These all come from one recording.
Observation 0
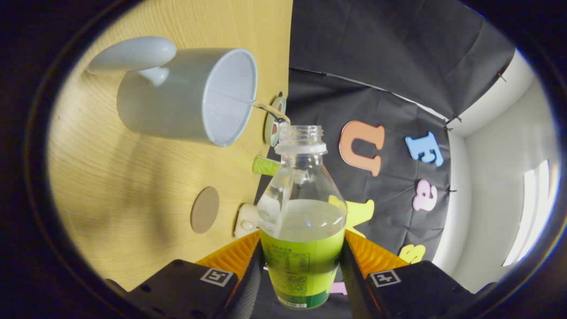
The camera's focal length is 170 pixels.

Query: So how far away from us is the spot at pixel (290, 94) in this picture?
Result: Somewhere near 869 mm.
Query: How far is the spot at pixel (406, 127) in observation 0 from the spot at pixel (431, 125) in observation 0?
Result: Close to 312 mm.
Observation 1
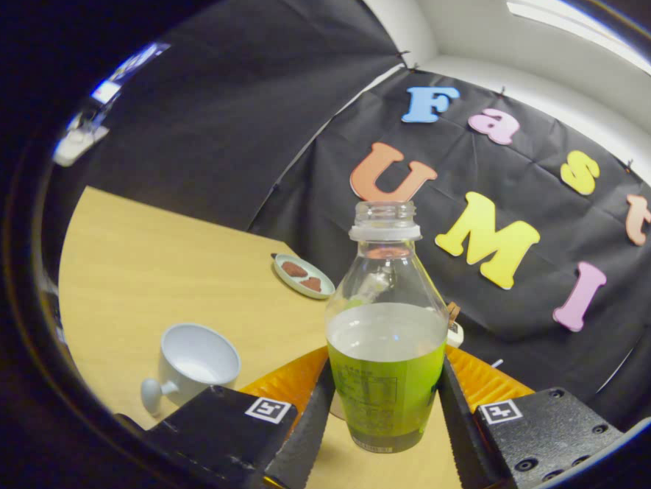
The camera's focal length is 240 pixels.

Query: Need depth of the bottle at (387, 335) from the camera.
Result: 86 mm from the camera.
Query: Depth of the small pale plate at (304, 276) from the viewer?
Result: It's about 755 mm away.
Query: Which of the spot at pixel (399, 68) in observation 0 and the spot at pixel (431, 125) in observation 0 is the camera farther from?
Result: I think the spot at pixel (431, 125) in observation 0.
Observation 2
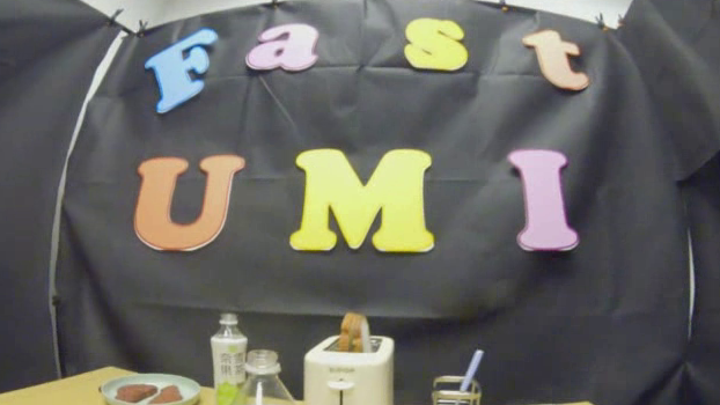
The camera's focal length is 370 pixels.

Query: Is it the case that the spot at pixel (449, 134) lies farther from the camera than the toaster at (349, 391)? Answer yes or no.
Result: Yes.
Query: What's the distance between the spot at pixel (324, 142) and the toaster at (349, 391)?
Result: Approximately 656 mm.
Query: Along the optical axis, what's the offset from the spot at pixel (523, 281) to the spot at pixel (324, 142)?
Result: Depth difference is 162 mm.
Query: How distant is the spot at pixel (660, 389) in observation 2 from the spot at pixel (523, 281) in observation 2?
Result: Somewhere around 514 mm.
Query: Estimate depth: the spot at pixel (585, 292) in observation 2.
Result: Maybe 717 mm.
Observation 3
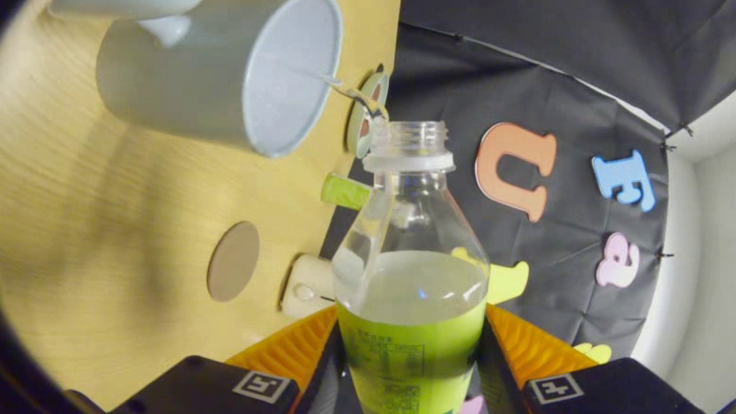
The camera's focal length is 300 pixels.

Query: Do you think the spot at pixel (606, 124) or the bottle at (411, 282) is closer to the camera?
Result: That's the bottle at (411, 282).
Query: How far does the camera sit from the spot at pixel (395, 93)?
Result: Roughly 816 mm from the viewpoint.
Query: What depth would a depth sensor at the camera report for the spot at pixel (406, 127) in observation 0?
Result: About 869 mm from the camera.
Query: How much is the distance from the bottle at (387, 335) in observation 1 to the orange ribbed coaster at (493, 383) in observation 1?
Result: ~57 mm
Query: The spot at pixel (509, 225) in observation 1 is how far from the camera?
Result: Maybe 633 mm.
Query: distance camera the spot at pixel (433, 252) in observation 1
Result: 739 mm from the camera.
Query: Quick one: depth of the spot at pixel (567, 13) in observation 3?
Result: I'd say 551 mm.
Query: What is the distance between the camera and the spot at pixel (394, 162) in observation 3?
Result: Somewhere near 100 mm.
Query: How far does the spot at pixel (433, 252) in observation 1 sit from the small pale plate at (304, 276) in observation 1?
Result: I get 440 mm.
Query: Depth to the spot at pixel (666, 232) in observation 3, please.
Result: Its depth is about 815 mm.
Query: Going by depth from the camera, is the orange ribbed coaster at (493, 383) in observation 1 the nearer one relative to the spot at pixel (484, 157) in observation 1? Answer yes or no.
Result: Yes.
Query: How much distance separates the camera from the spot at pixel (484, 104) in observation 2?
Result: Its depth is about 914 mm.
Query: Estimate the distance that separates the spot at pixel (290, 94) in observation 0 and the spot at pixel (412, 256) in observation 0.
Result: approx 1421 mm
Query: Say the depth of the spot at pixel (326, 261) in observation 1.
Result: It's roughly 881 mm from the lens.
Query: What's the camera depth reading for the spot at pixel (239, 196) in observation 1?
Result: 966 mm or so.
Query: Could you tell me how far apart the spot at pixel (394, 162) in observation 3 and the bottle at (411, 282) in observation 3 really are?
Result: They're about 46 mm apart.
